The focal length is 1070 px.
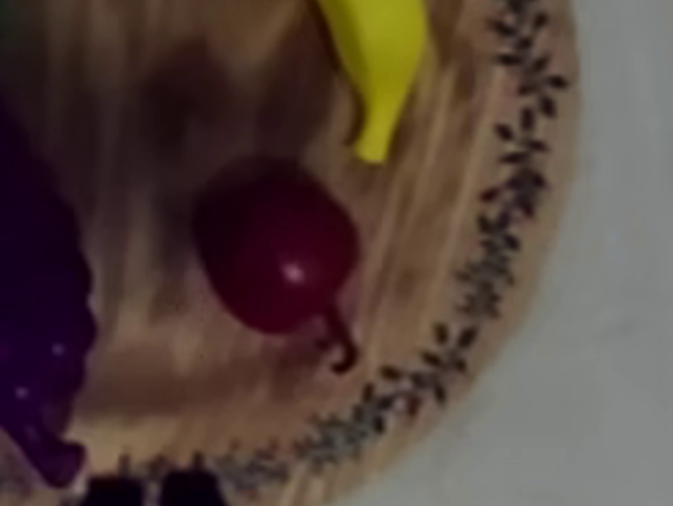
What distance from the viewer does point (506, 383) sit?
1.250 ft

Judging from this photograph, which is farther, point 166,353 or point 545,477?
point 545,477

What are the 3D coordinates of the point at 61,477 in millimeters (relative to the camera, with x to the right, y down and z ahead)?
(-83, 69, 316)

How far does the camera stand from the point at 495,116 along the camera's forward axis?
13.80 inches

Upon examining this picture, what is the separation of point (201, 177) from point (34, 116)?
0.177ft

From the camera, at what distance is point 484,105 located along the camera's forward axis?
13.75 inches

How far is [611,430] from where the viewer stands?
40.1 centimetres

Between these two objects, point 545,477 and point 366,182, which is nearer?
point 366,182

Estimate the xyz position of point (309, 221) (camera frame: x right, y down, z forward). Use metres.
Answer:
(-0.008, -0.009, 0.301)

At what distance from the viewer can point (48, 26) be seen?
0.302 meters

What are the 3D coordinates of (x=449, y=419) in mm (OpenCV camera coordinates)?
(40, 59, 376)

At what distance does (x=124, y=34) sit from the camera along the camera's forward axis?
310mm

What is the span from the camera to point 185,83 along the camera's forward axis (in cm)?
31.8

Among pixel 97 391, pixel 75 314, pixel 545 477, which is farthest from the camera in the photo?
pixel 545 477

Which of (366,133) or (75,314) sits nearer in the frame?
(75,314)

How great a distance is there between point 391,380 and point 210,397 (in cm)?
6.1

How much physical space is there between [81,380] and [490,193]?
0.148 metres

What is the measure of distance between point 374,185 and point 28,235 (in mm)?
118

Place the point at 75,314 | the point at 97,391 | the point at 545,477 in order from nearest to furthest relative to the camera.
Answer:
the point at 75,314 → the point at 97,391 → the point at 545,477

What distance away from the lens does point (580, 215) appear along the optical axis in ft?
1.245

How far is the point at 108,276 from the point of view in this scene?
318 mm

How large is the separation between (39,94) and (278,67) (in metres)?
0.073

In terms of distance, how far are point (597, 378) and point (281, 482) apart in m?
0.130
